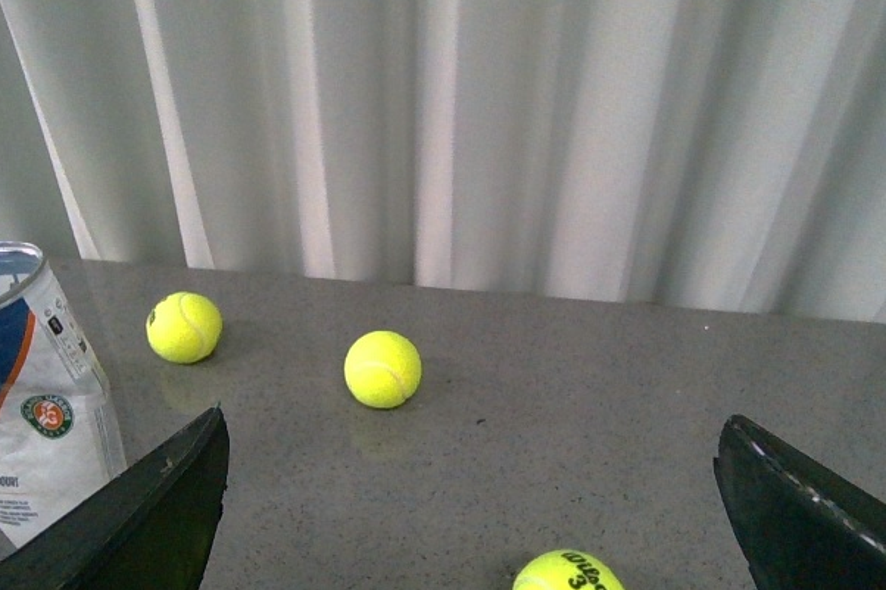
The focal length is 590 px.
Q1. From the tips of the fingers, how far forward along the approach axis is the can near [30, 421]? Answer in centimeters.
A1. 14.6 cm.

Q2. Determine whether the can near [30, 421] is positioned to the right of the gripper in the frame.
A2. No.

